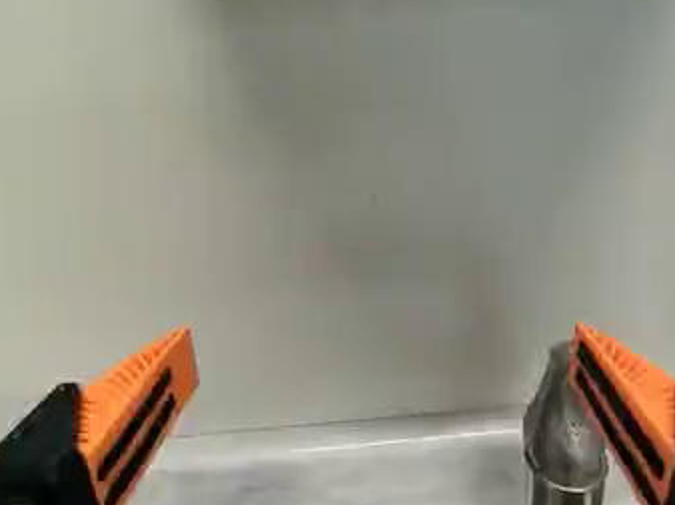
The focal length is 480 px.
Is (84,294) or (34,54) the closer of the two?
(34,54)

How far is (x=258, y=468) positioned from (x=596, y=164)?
1.179 feet

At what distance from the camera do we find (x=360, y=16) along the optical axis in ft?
0.904

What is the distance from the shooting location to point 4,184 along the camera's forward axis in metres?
0.341

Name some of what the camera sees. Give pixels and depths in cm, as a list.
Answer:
- wall (320, 190): 32.9 cm

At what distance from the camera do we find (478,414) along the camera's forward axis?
413 millimetres

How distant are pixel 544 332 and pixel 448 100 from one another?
0.204 m

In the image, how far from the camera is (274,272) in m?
0.362

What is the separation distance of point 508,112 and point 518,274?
0.124 metres

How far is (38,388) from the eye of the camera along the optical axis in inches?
16.77

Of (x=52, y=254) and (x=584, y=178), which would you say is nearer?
(x=584, y=178)

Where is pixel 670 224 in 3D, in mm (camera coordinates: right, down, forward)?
(241, -20, 326)

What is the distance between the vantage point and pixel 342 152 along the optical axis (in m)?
0.316

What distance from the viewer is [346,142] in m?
0.312

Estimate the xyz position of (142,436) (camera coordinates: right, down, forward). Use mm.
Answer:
(-59, 56, 154)

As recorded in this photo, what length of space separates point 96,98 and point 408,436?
34.5cm

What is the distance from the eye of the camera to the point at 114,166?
0.330m

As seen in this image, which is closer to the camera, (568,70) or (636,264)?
(568,70)
